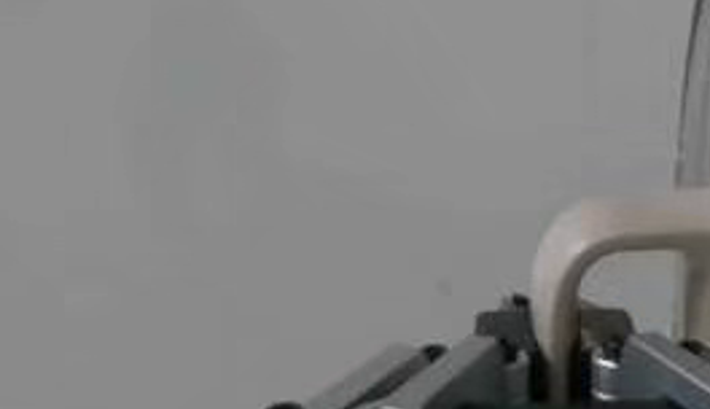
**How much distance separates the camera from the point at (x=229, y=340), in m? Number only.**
0.530

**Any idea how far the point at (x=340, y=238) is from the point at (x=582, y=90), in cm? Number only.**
15.8

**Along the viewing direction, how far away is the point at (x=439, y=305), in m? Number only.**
0.510

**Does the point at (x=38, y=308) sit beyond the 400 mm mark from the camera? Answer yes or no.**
Yes

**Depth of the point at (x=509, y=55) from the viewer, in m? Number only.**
0.473

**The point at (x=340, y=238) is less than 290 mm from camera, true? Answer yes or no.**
No

